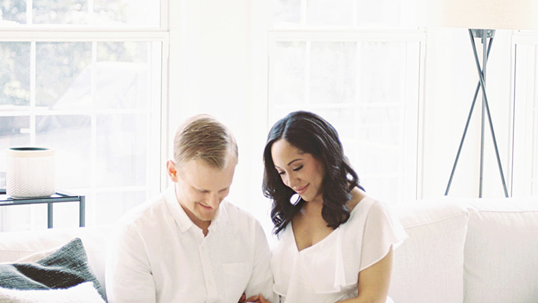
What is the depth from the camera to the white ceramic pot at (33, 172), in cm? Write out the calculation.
Edges: (29, 146), (29, 197)
Real span across the line of sight ≈ 17.8 cm
Apparent span = 197 - 146 = 51 px
Focal length ≈ 1230 px
Distance from the camera = focal length * real span / apparent span = 1230 * 17.8 / 51 = 429.3 cm
